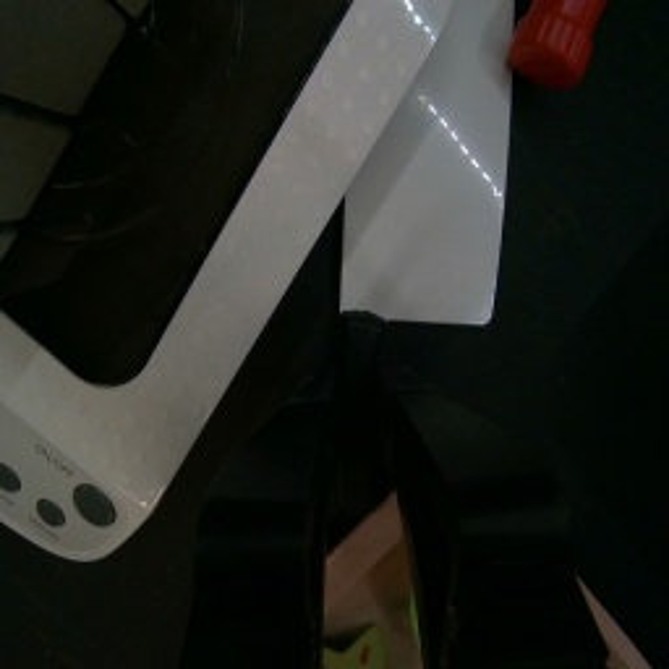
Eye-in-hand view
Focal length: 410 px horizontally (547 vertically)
distance from camera to the spot at pixel [314, 312] in cm?
14.5 cm

The cleaver handle at [557, 43] is how far from the camera in cm?
11.2 cm

Are the camera and the spot at pixel [646, 270] more than 7 cm apart? Return a boolean.
true

